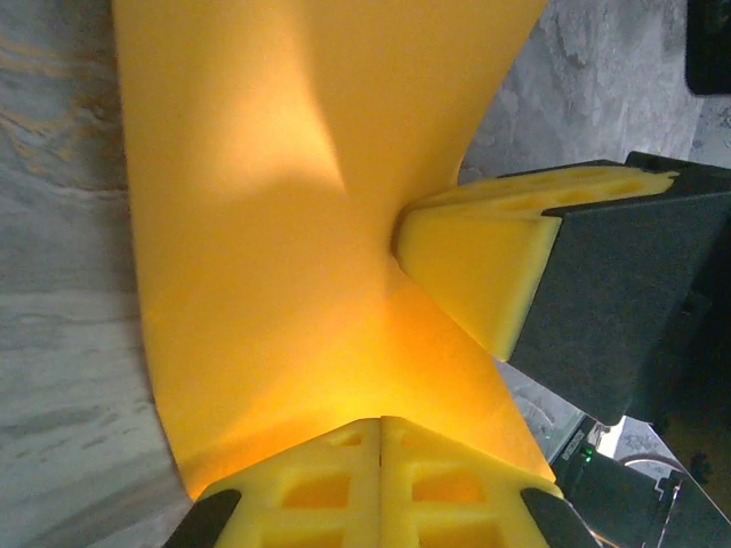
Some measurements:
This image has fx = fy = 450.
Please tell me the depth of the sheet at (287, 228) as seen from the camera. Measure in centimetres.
approx. 9 cm
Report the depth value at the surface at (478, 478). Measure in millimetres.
approx. 67 mm
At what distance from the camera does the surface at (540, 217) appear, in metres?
approx. 0.09 m
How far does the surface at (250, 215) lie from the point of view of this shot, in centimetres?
approx. 8 cm
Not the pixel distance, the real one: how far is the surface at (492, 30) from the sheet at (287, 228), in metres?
approx. 0.09 m
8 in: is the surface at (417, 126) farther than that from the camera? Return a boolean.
false
